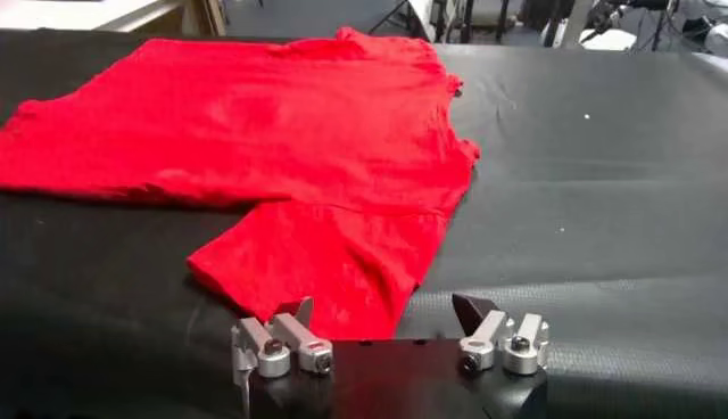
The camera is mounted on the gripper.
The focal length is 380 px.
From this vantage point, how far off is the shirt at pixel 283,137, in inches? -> 15.5 in.
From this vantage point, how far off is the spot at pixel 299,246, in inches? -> 10.7 in.
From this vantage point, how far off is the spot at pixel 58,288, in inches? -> 10.2 in.
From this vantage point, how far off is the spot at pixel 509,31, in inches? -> 127.5 in.
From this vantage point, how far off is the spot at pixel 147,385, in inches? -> 9.0 in.
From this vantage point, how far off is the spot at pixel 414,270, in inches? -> 10.3 in.
